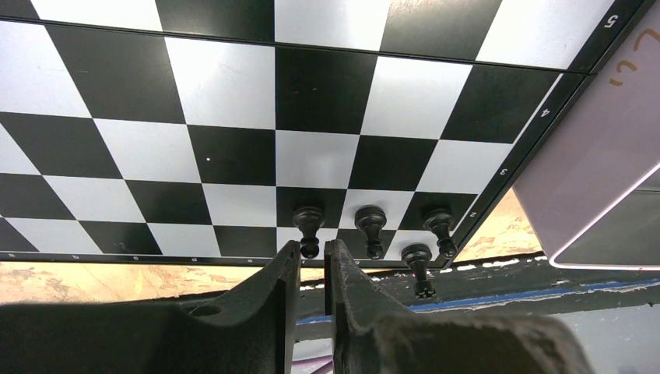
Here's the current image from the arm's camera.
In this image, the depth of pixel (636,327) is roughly 0.36 metres.
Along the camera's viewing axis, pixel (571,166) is 0.13 metres out.
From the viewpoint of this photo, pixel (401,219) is 0.17 metres away.
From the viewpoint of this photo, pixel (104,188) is 0.14 metres away.
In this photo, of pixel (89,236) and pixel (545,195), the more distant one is pixel (89,236).
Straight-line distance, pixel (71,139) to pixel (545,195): 0.19 metres.
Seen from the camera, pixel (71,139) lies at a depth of 0.12 metres.
